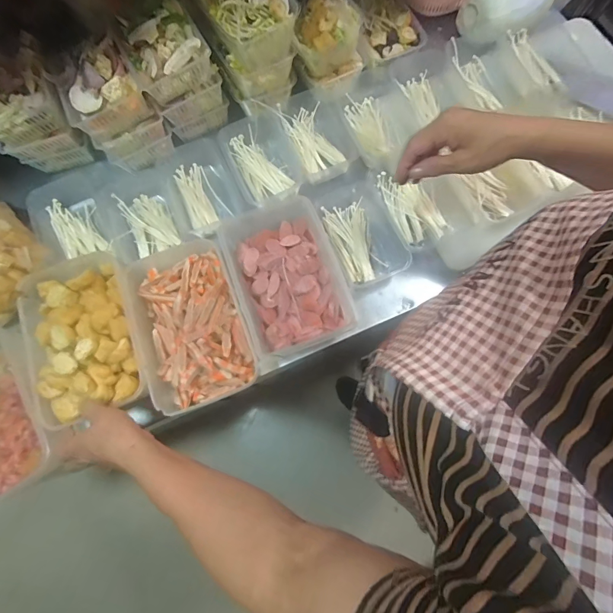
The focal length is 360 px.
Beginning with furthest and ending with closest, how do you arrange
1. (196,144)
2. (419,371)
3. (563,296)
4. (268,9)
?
(196,144) → (268,9) → (419,371) → (563,296)

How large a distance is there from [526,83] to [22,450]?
96.8cm

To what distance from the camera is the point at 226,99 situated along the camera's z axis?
0.584m

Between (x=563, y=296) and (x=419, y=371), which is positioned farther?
(x=419, y=371)

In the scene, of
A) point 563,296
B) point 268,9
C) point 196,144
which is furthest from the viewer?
point 196,144

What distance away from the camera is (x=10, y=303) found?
0.534 m

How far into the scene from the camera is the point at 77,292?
0.524 m

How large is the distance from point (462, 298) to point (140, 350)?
1.338 ft

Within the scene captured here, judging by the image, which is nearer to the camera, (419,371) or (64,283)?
(419,371)

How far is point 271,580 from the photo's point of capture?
30.7 cm

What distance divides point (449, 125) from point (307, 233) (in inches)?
10.36

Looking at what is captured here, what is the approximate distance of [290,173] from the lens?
610mm

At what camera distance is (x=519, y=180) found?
55.2 centimetres

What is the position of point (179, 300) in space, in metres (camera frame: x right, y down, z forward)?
(-0.187, -0.011, 0.533)

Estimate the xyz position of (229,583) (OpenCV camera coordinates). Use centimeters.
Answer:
(-6.7, 23.7, 32.8)

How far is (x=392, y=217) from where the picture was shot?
0.567 metres

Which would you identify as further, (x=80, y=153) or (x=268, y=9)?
(x=80, y=153)

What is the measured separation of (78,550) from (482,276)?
198.3 centimetres

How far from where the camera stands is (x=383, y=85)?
606 millimetres

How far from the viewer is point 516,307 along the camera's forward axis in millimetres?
235

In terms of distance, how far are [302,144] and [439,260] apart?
29.7cm

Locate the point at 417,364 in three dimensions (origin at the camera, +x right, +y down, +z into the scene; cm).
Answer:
(7.6, 3.9, 25.7)

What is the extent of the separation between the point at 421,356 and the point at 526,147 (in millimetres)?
258
